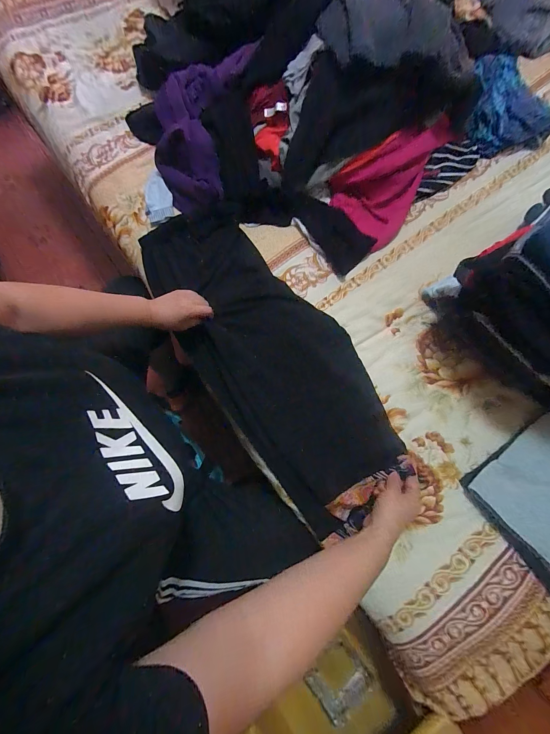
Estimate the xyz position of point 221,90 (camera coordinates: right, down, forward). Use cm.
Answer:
(-12.7, -65.6, 65.2)

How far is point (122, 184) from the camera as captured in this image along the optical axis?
66.2 centimetres

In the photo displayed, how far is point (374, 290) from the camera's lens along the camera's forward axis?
0.597 meters

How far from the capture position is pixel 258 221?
25.44 inches

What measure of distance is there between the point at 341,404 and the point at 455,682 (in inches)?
16.68

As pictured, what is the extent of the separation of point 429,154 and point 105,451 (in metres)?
0.808

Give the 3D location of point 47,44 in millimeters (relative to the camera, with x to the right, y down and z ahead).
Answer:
(-645, -912, 759)

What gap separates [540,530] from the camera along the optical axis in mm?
433

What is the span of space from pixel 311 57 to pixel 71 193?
4.583 feet

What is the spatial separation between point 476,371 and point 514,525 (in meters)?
0.254

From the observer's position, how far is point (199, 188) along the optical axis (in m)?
0.626

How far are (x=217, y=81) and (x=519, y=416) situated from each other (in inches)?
38.43

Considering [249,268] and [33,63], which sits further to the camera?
[33,63]

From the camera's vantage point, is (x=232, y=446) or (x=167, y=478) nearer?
(x=167, y=478)

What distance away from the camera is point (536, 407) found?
50.6 cm

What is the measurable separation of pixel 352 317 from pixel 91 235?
154.5cm

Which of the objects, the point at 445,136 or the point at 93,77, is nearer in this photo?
the point at 445,136

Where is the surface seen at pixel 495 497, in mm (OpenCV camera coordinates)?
(345, 205, 457)

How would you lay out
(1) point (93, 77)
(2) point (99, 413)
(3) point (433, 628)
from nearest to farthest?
(2) point (99, 413)
(3) point (433, 628)
(1) point (93, 77)

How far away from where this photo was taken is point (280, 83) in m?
0.584

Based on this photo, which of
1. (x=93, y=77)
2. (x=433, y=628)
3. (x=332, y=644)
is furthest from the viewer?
(x=93, y=77)

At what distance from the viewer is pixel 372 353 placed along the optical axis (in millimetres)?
562

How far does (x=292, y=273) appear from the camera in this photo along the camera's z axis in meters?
0.598
